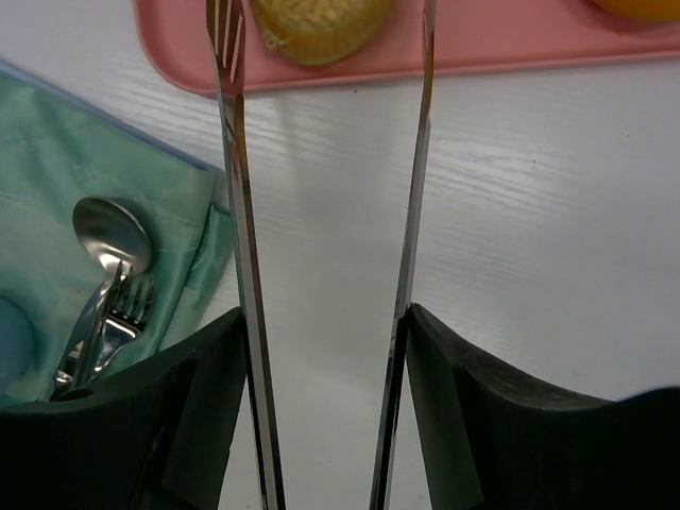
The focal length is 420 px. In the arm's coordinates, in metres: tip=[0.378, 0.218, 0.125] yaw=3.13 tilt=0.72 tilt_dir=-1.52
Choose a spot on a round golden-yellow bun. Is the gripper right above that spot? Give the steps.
Round golden-yellow bun: at (320, 26)
Spot straight below the gripper: (341, 265)
Gap right in the image ≈ -0.006 m
Gap up in the image ≈ 0.114 m
Image right, in the arm's axes = (cos(yaw), sin(yaw)) = (cos(3.13), sin(3.13)) = (-1.000, 0.012)
Image up, in the arm's axes = (-sin(yaw), cos(yaw)) = (-0.012, -1.000)
Move = gap right × image right + gap up × image up = -0.006 × (-1.000, 0.012) + 0.114 × (-0.012, -1.000) = (0.005, -0.114) m
New position = tip + move = (0.378, 0.218) + (0.005, -0.114) = (0.383, 0.104) m
Length of the move = √(0.005² + (-0.114)²) = 0.114 m
Lined up (within 0.02 m)? 0.114 ≥ 0.02, so no
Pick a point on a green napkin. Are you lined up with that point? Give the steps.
Green napkin: at (86, 191)
Spot straight below the gripper: (341, 265)
Gap right in the image ≈ -0.143 m
Gap up in the image ≈ 0.043 m
Image right, in the arm's axes = (cos(yaw), sin(yaw)) = (cos(3.13), sin(3.13)) = (-1.000, 0.012)
Image up, in the arm's axes = (-sin(yaw), cos(yaw)) = (-0.012, -1.000)
Move = gap right × image right + gap up × image up = -0.143 × (-1.000, 0.012) + 0.043 × (-0.012, -1.000) = (0.142, -0.045) m
New position = tip + move = (0.378, 0.218) + (0.142, -0.045) = (0.520, 0.173) m
Length of the move = √(0.142² + (-0.045)²) = 0.149 m
Lined up (within 0.02 m)? 0.149 ≥ 0.02, so no
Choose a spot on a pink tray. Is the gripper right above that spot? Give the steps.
Pink tray: at (499, 48)
Spot straight below the gripper: (341, 265)
Gap right in the image ≈ 0.083 m
Gap up in the image ≈ 0.114 m
Image right, in the arm's axes = (cos(yaw), sin(yaw)) = (cos(3.13), sin(3.13)) = (-1.000, 0.012)
Image up, in the arm's axes = (-sin(yaw), cos(yaw)) = (-0.012, -1.000)
Move = gap right × image right + gap up × image up = 0.083 × (-1.000, 0.012) + 0.114 × (-0.012, -1.000) = (-0.084, -0.113) m
New position = tip + move = (0.378, 0.218) + (-0.084, -0.113) = (0.294, 0.105) m
Length of the move = √((-0.084)² + (-0.113)²) = 0.141 m
Lined up (within 0.02 m)? 0.141 ≥ 0.02, so no
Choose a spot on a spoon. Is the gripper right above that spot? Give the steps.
Spoon: at (112, 239)
Spot straight below the gripper: (341, 265)
Gap right in the image ≈ -0.123 m
Gap up in the image ≈ 0.018 m
Image right, in the arm's axes = (cos(yaw), sin(yaw)) = (cos(3.13), sin(3.13)) = (-1.000, 0.012)
Image up, in the arm's axes = (-sin(yaw), cos(yaw)) = (-0.012, -1.000)
Move = gap right × image right + gap up × image up = -0.123 × (-1.000, 0.012) + 0.018 × (-0.012, -1.000) = (0.123, -0.019) m
New position = tip + move = (0.378, 0.218) + (0.123, -0.019) = (0.501, 0.199) m
Length of the move = √(0.123² + (-0.019)²) = 0.124 m
Lined up (within 0.02 m)? 0.124 ≥ 0.02, so no
